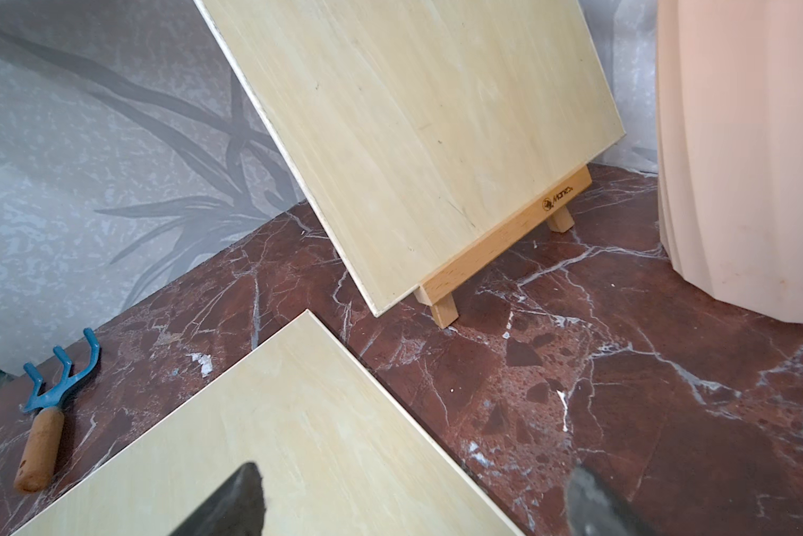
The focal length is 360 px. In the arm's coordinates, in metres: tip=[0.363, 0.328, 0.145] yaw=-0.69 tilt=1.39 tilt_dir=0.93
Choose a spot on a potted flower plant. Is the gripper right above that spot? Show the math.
Potted flower plant: at (796, 38)
Going straight down, the gripper lands: below the picture
Gap right in the picture ≈ 0.173 m
Gap up in the picture ≈ 0.128 m
Picture right, in the arm's axes = (cos(yaw), sin(yaw)) = (cos(-0.69), sin(-0.69)) = (0.771, -0.637)
Picture up, in the arm's axes = (-sin(yaw), cos(yaw)) = (0.637, 0.771)
Move = gap right * picture right + gap up * picture up = 0.173 * (0.771, -0.637) + 0.128 * (0.637, 0.771) = (0.215, -0.012) m
Goal = tip + move = (0.363, 0.328) + (0.215, -0.012) = (0.578, 0.316) m
Length of the move = sqrt(0.215^2 + (-0.012)^2) = 0.215 m
Lined up (within 0.02 m)? 0.215 >= 0.02, so no
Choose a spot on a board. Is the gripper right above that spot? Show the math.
Board: at (418, 66)
Going straight down, the gripper lands: below the picture
Gap right in the picture ≈ 0.016 m
Gap up in the picture ≈ 0.273 m
Picture right, in the arm's axes = (cos(yaw), sin(yaw)) = (cos(-0.69), sin(-0.69)) = (0.771, -0.637)
Picture up, in the arm's axes = (-sin(yaw), cos(yaw)) = (0.637, 0.771)
Move = gap right * picture right + gap up * picture up = 0.016 * (0.771, -0.637) + 0.273 * (0.637, 0.771) = (0.186, 0.200) m
Goal = tip + move = (0.363, 0.328) + (0.186, 0.200) = (0.549, 0.528) m
Length of the move = sqrt(0.186^2 + 0.200^2) = 0.273 m
Lined up (within 0.02 m)? 0.273 >= 0.02, so no
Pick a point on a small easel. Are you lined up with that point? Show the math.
Small easel: at (545, 208)
Going straight down, the gripper lands: below the picture
Gap right in the picture ≈ 0.101 m
Gap up in the picture ≈ 0.253 m
Picture right, in the arm's axes = (cos(yaw), sin(yaw)) = (cos(-0.69), sin(-0.69)) = (0.771, -0.637)
Picture up, in the arm's axes = (-sin(yaw), cos(yaw)) = (0.637, 0.771)
Move = gap right * picture right + gap up * picture up = 0.101 * (0.771, -0.637) + 0.253 * (0.637, 0.771) = (0.239, 0.131) m
Goal = tip + move = (0.363, 0.328) + (0.239, 0.131) = (0.602, 0.459) m
Length of the move = sqrt(0.239^2 + 0.131^2) = 0.273 m
Lined up (within 0.02 m)? 0.273 >= 0.02, so no
